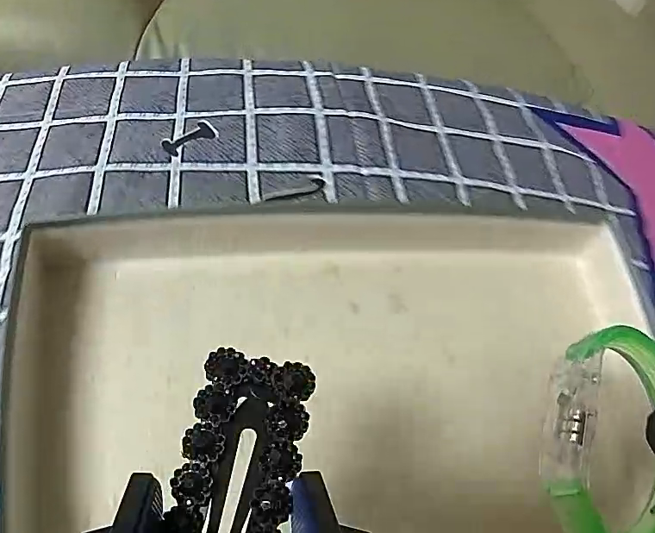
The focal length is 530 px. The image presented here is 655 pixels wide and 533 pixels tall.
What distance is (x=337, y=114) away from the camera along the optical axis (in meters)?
0.313

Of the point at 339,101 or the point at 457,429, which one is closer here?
the point at 457,429

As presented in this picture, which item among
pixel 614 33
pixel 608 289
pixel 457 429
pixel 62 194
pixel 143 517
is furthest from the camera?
pixel 614 33

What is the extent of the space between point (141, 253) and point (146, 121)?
0.100 meters

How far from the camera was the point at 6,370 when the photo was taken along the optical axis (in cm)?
16.1

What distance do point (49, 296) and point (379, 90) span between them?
0.783ft

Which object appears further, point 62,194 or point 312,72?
point 312,72

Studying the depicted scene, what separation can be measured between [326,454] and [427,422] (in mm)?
47

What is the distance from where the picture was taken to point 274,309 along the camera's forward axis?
0.231 m

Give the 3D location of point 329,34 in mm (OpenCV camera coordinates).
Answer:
(11, -250, 535)

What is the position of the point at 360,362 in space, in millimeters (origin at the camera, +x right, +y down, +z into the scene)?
(15, 41, 225)

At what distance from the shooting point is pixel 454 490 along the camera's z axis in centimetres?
20.3

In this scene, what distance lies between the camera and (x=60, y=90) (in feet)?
0.950

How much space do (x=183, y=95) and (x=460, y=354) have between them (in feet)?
0.700

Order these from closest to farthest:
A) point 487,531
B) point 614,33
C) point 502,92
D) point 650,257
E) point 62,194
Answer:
point 487,531 → point 62,194 → point 650,257 → point 502,92 → point 614,33

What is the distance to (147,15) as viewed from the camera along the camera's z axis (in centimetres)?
50.4

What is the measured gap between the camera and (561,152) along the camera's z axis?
0.349 meters

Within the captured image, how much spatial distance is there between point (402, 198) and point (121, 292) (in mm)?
154

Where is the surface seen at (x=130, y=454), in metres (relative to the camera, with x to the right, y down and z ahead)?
(-0.074, 0.071, 0.183)

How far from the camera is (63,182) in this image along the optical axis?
25.0cm

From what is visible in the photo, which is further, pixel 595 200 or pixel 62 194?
pixel 595 200

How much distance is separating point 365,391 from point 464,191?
5.57 inches

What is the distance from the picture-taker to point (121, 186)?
25.4cm
